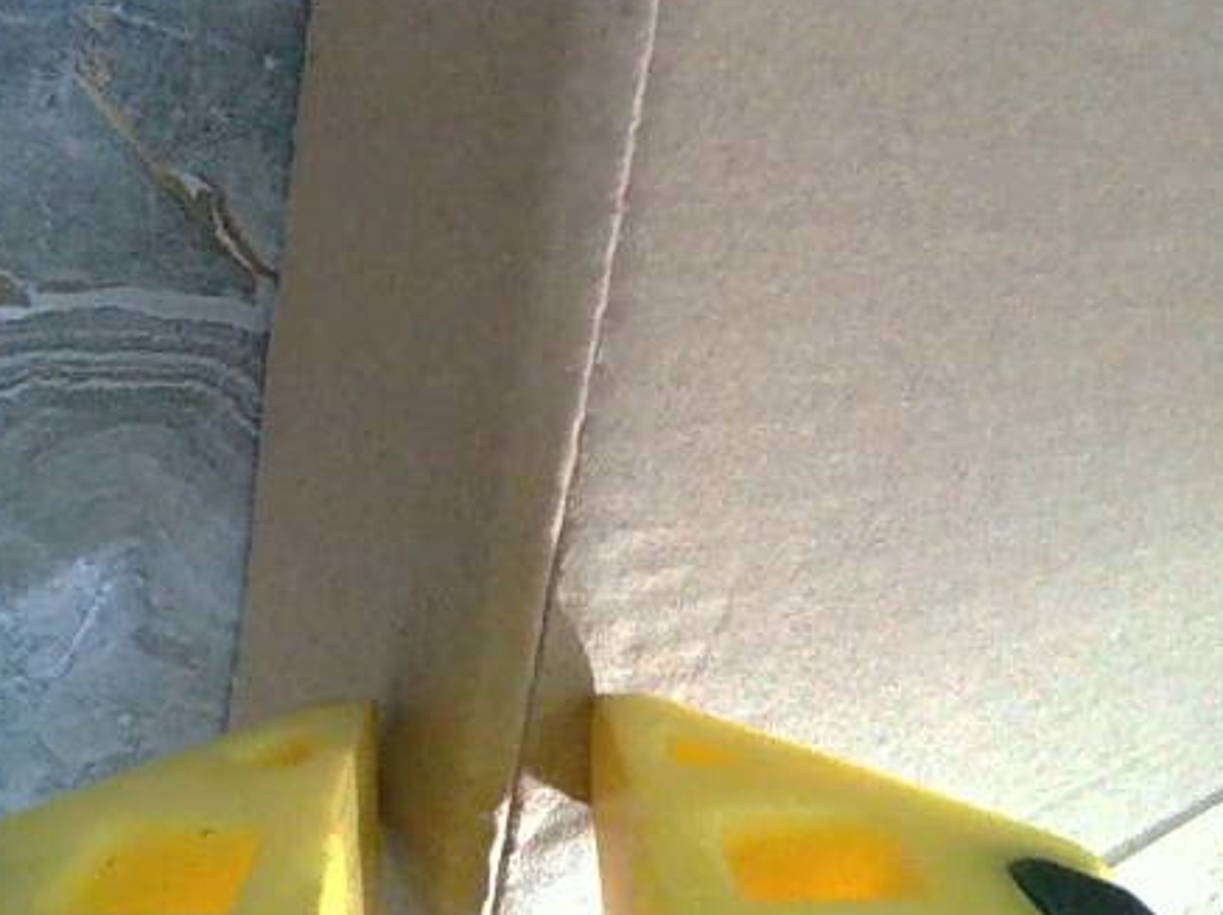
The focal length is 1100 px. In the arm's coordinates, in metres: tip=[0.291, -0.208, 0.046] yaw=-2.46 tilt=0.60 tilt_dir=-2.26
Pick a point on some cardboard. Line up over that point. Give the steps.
Cardboard: pixel (810, 328)
Where the gripper would land: (482, 756)
Error right in the image: about 0.035 m
Error up in the image: about 0.032 m
Image right, in the arm's axes = (cos(yaw), sin(yaw)) = (cos(-2.46), sin(-2.46)) = (-0.777, -0.630)
Image up, in the arm's axes = (-sin(yaw), cos(yaw)) = (0.630, -0.777)
Move = error right * image right + error up * image up = 0.035 * (-0.777, -0.630) + 0.032 * (0.630, -0.777) = (-0.007, -0.047) m
Goal = tip + move = (0.291, -0.208) + (-0.007, -0.047) = (0.284, -0.255) m
Distance to move = sqrt((-0.007)^2 + (-0.047)^2) = 0.048 m
Lined up before the move (within 0.02 m)? 0.048 >= 0.02, so no
